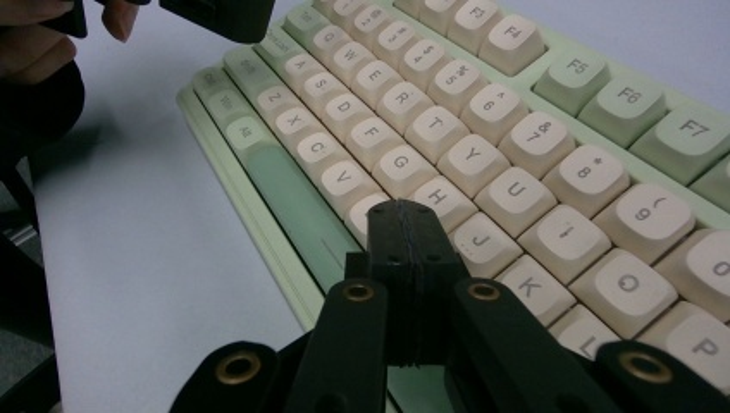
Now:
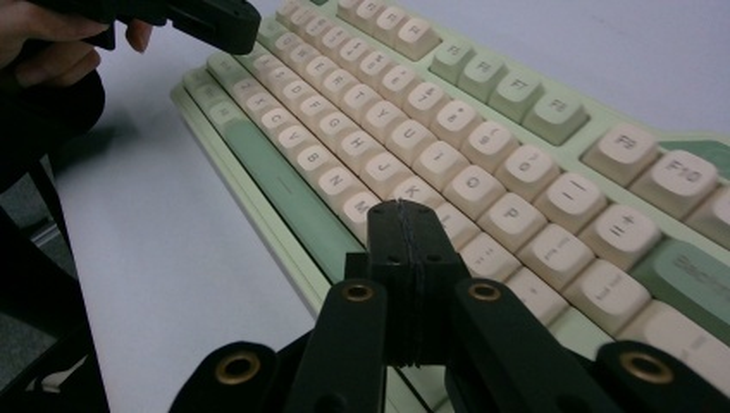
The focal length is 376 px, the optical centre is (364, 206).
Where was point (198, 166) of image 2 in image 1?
[211, 194]
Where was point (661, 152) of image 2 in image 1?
out of view
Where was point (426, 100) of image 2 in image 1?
[540, 140]
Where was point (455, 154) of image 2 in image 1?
[595, 232]
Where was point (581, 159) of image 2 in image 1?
out of view
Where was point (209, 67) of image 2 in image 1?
[226, 67]
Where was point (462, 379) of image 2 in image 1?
on the gripper
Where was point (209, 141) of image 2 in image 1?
[225, 170]
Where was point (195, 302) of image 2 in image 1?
hidden
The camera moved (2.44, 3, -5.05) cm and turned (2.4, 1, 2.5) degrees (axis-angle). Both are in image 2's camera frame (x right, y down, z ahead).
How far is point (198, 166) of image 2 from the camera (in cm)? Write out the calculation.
Match in image 1: (211, 194)
Lens distortion: small
Without the rotation = (211, 194) rotated by (-2.4, -1, -2.5) degrees = (203, 217)
Shift in y = 217 - 166 = 51 px
Pixels from centre = 217 - 206 = 11 px
Depth = (focal length × move down - pixels from centre × move ahead) / shift = (376 × 3 - 11 × (-5.05)) / 51 = (1128 - (-55.55)) / 51 = 1183.55 / 51 = 23.2 cm
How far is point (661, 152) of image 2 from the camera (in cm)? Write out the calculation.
Match in image 1: out of view, so can't triangulate
Depth ≈ 12.7 cm
